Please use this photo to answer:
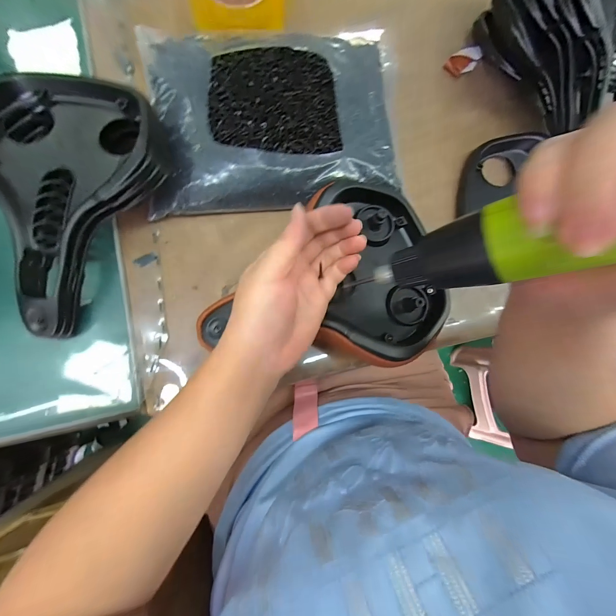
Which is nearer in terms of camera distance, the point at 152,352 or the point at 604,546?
the point at 604,546

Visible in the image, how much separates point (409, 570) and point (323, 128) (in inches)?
14.25

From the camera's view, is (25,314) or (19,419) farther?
(19,419)

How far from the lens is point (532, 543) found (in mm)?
131

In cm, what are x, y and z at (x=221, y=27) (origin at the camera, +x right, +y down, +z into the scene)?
(-10.0, -32.2, 32.4)

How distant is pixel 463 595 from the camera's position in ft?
0.412

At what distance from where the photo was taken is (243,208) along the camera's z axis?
314mm

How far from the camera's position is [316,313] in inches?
9.33

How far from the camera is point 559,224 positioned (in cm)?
10.4

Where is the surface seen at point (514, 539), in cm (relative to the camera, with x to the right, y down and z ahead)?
(9.8, 10.9, 13.3)

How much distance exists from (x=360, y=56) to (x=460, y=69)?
0.524 ft

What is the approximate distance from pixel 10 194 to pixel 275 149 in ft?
0.802

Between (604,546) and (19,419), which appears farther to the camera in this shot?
(19,419)

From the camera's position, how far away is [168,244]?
310 millimetres

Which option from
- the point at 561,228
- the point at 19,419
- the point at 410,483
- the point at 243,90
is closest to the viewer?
the point at 561,228

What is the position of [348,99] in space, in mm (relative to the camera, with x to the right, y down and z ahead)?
(45, -231, 312)

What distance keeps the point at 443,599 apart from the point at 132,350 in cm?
30.4

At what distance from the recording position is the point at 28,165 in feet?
0.870

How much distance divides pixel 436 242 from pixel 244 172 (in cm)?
21.8

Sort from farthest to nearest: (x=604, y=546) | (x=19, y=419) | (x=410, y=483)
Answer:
(x=19, y=419), (x=410, y=483), (x=604, y=546)

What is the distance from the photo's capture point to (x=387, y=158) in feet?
1.044

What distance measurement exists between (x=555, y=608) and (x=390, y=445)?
112 mm

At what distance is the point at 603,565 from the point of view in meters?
0.121
